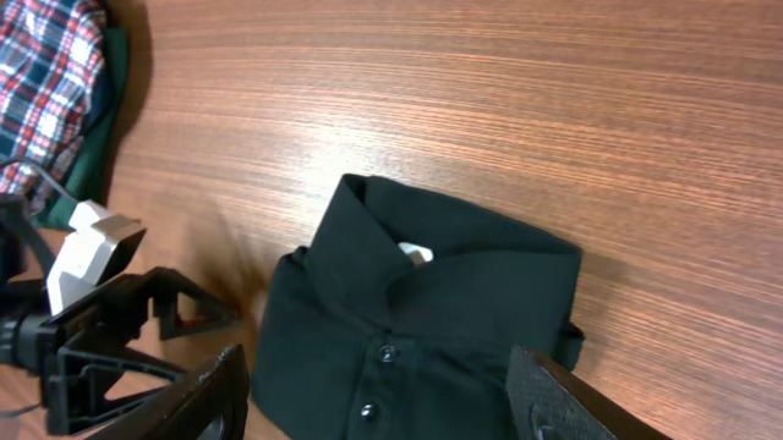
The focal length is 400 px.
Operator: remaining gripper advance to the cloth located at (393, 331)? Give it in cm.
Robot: 13.5 cm
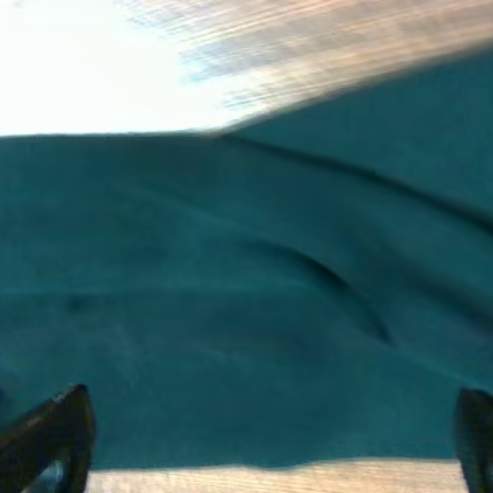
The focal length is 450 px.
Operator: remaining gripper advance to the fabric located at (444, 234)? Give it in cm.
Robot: 6.8 cm
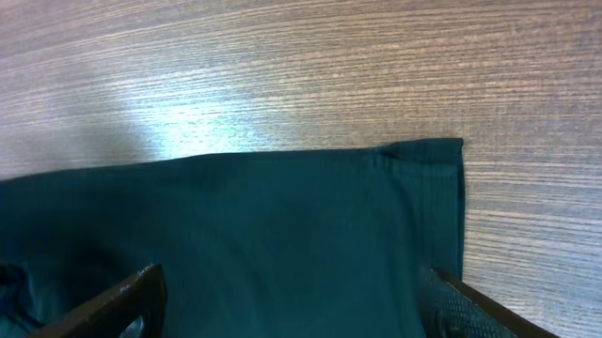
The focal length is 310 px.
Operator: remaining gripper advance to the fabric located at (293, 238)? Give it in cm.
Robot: 9.2 cm
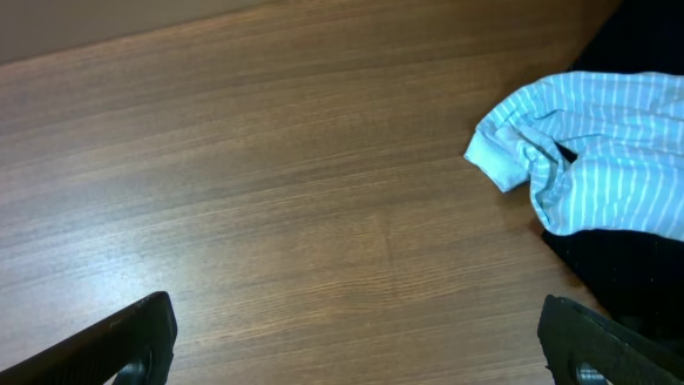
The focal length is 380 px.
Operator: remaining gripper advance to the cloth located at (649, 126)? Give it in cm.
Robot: 25.5 cm
